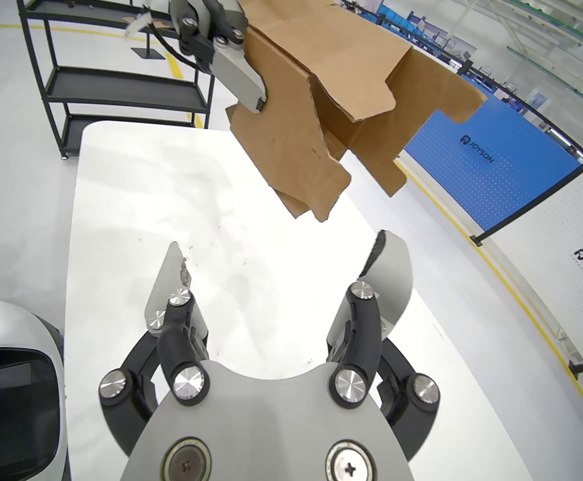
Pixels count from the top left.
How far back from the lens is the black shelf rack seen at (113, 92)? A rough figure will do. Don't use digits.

nine hundred sixty-one millimetres

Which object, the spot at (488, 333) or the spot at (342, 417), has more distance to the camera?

the spot at (488, 333)

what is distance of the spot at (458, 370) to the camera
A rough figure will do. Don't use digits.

three hundred eighty-six millimetres

